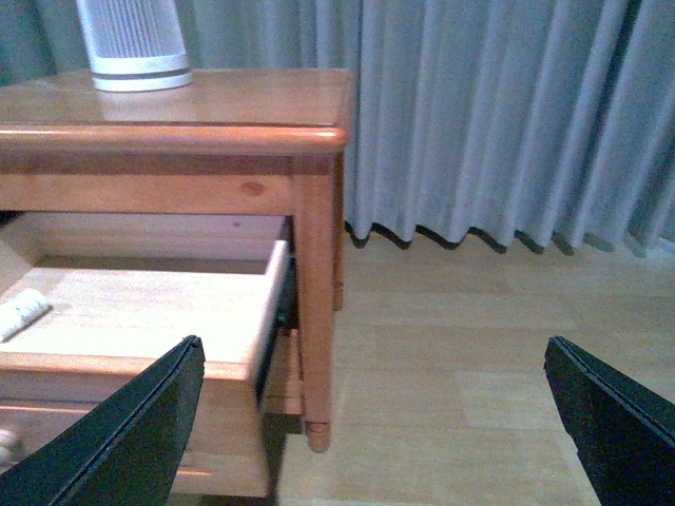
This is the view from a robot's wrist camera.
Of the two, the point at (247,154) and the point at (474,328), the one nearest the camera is the point at (247,154).
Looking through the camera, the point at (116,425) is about 7 cm away.
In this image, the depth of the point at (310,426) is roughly 60 cm.
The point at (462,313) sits 98 cm from the camera.
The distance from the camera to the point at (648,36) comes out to 90 cm.
